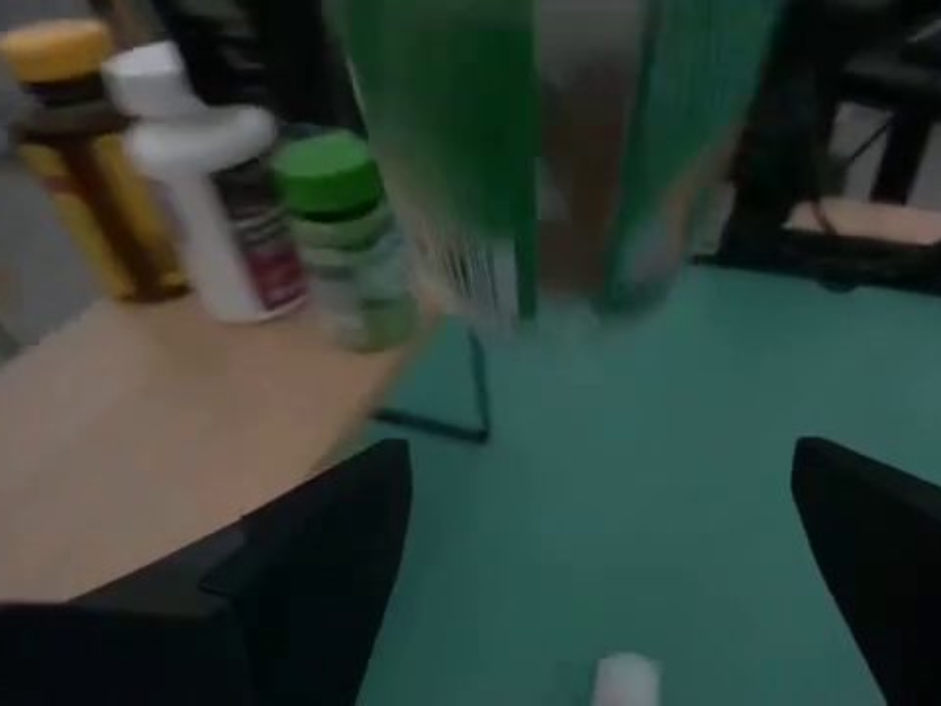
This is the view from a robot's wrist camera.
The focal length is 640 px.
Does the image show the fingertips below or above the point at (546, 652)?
The fingertips appear above the point at (546, 652) in the image.
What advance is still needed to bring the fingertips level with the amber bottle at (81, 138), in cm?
Roughly 21.7 cm.
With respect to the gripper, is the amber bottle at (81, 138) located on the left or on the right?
Hmm, left.
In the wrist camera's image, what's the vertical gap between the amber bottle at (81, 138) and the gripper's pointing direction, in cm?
5.2 cm up.
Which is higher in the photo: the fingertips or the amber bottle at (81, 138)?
In the photo, the amber bottle at (81, 138) appears higher than the fingertips.
